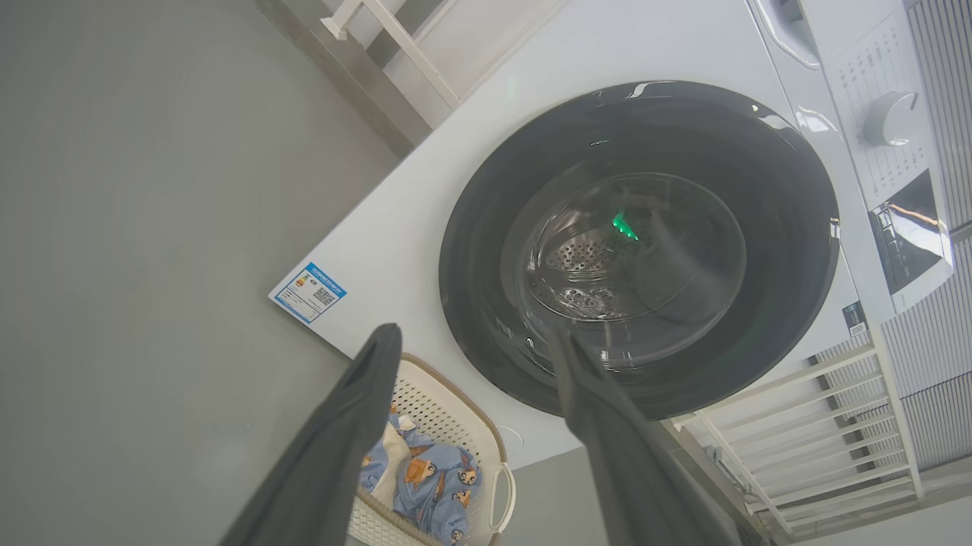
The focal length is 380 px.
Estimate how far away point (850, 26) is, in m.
0.35
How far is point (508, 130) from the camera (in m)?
0.42
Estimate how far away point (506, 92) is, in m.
0.39
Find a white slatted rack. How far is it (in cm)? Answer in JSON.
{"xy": [820, 447], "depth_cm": 163.6}
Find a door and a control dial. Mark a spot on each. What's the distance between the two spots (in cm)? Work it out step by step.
Door: pixel (486, 250), depth ≈ 47.4 cm
Control dial: pixel (888, 119), depth ≈ 39.1 cm
Offset across the image ≈ 46.4 cm
Depth offset = 47.4 − 39.1 = 8.3 cm
Distance = √(offset across the image² + depth offset²) = √(46.4² + 8.3²) = 47.1 cm
